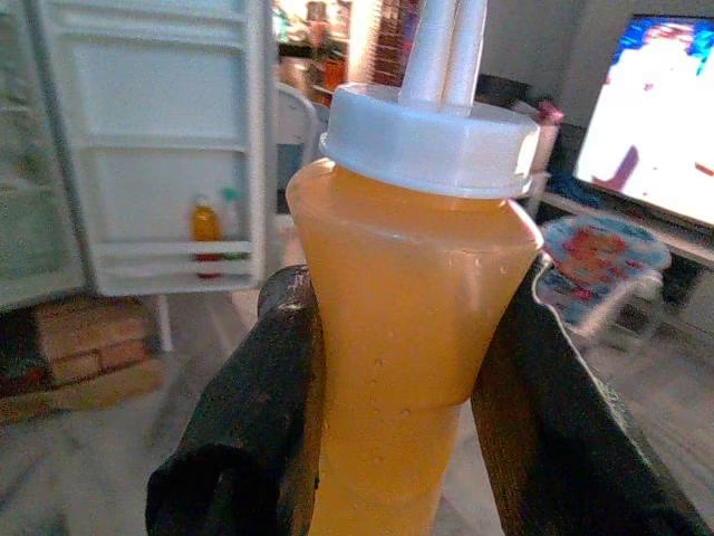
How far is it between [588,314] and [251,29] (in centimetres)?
113.9

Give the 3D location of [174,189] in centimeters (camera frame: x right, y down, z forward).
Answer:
(-41.2, -16.7, 100.5)

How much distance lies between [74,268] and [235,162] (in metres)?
0.448

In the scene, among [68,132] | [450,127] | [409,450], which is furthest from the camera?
[68,132]

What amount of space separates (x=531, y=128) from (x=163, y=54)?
3.267 ft

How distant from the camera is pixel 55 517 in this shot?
2.861 feet

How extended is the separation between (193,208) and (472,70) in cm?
105.1

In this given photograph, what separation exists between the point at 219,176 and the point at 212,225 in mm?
112

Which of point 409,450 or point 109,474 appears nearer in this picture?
point 409,450

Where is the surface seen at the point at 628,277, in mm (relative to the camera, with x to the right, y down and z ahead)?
(840, 42, 1404)

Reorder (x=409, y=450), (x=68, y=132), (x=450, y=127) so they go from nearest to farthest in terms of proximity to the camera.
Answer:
(x=450, y=127) → (x=409, y=450) → (x=68, y=132)

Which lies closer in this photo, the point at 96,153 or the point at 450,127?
the point at 450,127

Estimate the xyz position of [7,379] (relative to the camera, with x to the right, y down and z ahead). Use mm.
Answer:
(-821, 268, 1048)

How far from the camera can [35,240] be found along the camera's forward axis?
956 millimetres

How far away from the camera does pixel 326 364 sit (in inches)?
3.11

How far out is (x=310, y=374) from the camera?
65 millimetres

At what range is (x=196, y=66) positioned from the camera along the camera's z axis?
91.0 centimetres

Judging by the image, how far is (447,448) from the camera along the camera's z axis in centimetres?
9.2

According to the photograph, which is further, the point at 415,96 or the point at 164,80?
the point at 164,80

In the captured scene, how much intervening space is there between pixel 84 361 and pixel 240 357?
3.893 ft

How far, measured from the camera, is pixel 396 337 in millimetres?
70

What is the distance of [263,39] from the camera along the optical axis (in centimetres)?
87.7

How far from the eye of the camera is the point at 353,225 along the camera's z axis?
0.209ft
